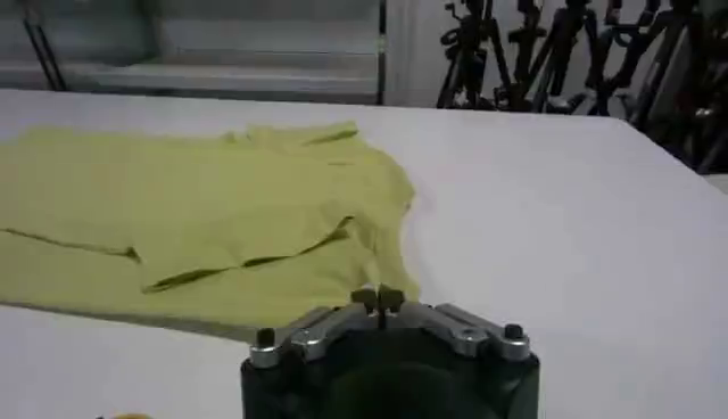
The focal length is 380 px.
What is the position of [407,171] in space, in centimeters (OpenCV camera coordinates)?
(4.4, -5.1, 42.2)

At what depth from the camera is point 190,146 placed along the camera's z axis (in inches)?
18.41

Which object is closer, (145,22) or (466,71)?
(466,71)

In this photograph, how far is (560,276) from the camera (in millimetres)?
274

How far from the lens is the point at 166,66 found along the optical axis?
1.243 m

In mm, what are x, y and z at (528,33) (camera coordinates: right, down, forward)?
(434, -496, 1015)

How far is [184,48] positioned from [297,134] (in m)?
1.259

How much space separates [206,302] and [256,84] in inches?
38.83

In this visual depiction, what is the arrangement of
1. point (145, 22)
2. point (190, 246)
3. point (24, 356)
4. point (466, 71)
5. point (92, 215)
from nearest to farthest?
point (24, 356) < point (190, 246) < point (92, 215) < point (466, 71) < point (145, 22)

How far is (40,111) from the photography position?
620 mm

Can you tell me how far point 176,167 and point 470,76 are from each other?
2.720 feet

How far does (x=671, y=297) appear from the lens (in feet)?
0.834

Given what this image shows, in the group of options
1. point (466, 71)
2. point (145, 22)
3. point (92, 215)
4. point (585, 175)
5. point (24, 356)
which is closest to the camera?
point (24, 356)

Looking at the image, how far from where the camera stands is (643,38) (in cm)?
110.3

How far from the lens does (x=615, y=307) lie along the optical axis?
0.808 ft

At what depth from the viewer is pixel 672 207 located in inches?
13.91

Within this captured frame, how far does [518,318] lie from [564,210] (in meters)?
0.160

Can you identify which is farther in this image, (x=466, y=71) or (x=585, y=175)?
(x=466, y=71)

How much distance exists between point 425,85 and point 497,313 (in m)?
1.335

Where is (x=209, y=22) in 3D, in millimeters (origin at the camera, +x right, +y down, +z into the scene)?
(-587, -718, 1382)

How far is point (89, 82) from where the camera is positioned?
116.2 centimetres

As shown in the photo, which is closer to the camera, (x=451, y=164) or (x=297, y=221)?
(x=297, y=221)

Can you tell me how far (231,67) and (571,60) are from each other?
1069mm
